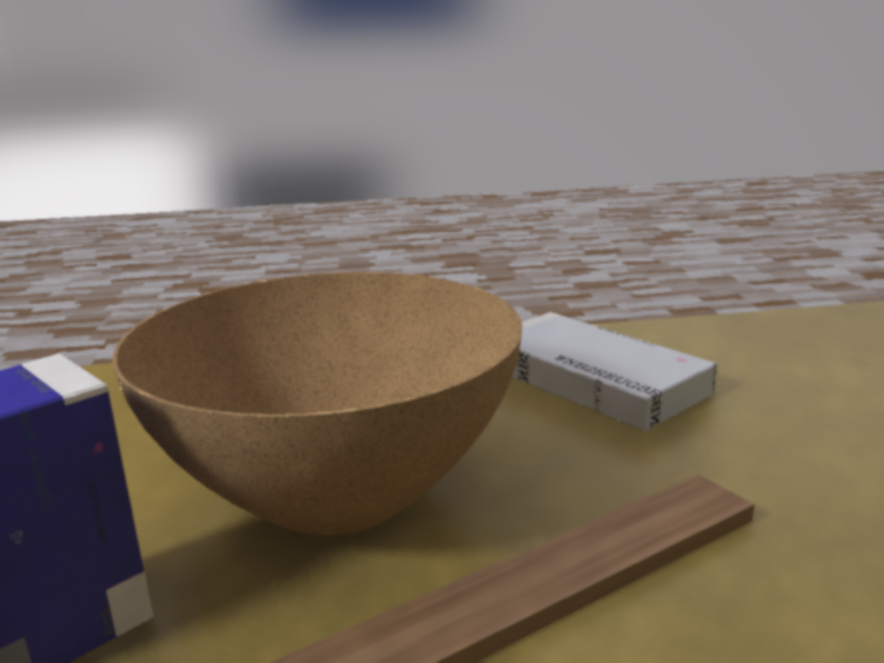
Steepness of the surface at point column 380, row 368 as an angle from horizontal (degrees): 54 deg
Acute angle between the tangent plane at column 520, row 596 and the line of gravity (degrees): 90 deg
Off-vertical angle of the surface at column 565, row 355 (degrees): 90 deg
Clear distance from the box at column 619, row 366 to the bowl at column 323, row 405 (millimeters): 73 millimeters
